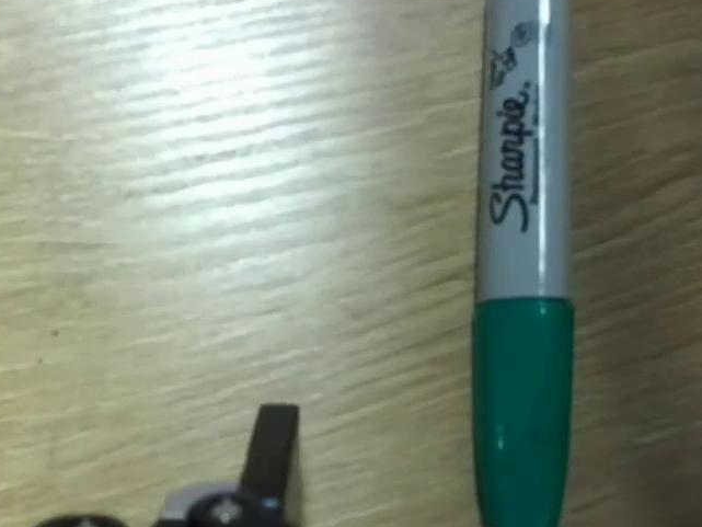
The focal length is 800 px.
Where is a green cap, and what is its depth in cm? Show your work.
Location: (522, 327)
Edges: (473, 422), (570, 422)
Size in the image = 570 − 473 = 97 px
True size ≈ 2.0 cm
Distance = focal length × true size / size in the image = 800 × 2.0 / 97 = 16.5 cm
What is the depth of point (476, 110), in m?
0.190
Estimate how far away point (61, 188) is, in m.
0.178
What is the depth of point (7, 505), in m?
0.174
